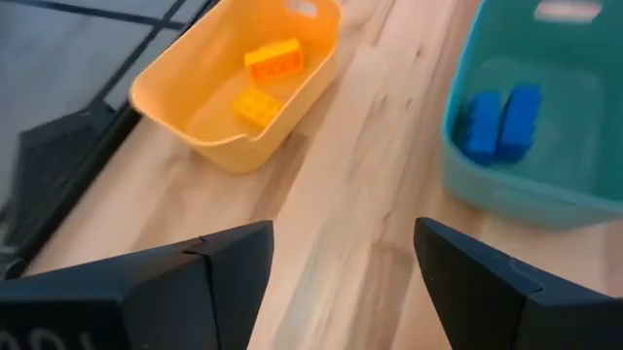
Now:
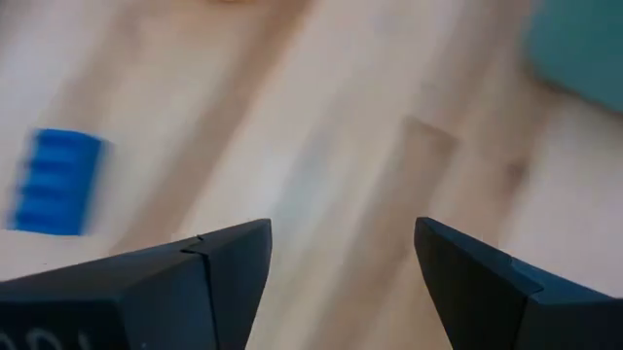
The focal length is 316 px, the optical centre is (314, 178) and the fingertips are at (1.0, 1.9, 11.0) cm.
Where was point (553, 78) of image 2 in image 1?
[469, 200]
